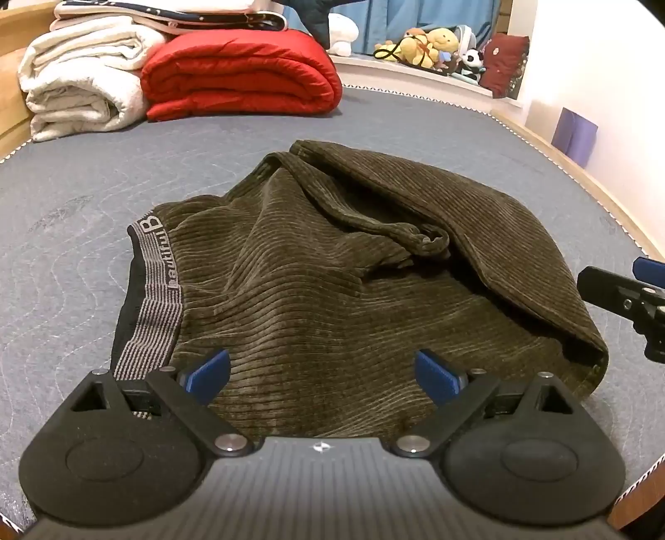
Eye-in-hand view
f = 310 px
Prompt: please estimate depth for pixel column 513, row 419
Report lengths in meters.
Response: 0.064 m

Prompt: please estimate depth for pixel column 267, row 389
Report lengths in meters.
Response: 0.210 m

Prompt: please estimate depth for pixel column 125, row 195
Report lengths in meters.
Response: 0.428 m

Prompt: please estimate depth for the grey quilted mattress at column 83, row 200
Report lengths in meters.
Response: 0.415 m

Prompt: please estimate depth for the olive-brown corduroy pants at column 316, row 266
Report lengths in meters.
Response: 0.271 m

Prompt: please estimate depth for the striped knit elastic waistband at column 154, row 299
Report lengths in meters.
Response: 0.255 m

